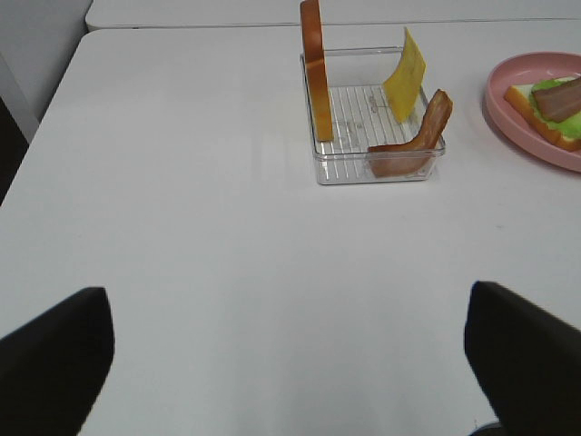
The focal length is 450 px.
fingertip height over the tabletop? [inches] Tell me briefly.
The tool tip's height over the tabletop is 9.7 inches.
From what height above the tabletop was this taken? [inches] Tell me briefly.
The camera is 14.1 inches above the tabletop.
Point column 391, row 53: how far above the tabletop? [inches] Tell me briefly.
Point column 391, row 53 is 1.8 inches above the tabletop.
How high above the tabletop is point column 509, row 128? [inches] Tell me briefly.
Point column 509, row 128 is 1.0 inches above the tabletop.
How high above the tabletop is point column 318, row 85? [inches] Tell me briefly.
Relative to the tabletop, the height of point column 318, row 85 is 3.1 inches.
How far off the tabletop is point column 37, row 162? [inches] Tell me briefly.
Point column 37, row 162 is 0.0 inches above the tabletop.
